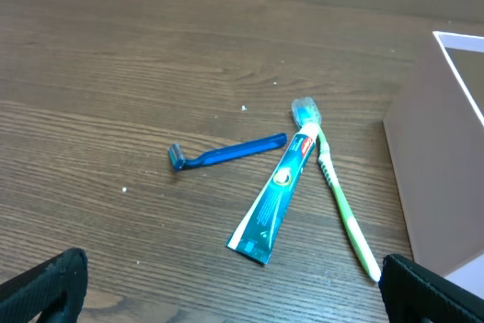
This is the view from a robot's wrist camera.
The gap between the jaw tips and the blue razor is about 0.193 metres.
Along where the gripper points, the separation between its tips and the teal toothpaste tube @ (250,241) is 0.103 metres.
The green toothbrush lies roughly 0.242 metres from the fingertips.
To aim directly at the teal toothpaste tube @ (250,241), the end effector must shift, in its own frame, down.
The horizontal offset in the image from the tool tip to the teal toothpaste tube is 0.011 metres to the right.
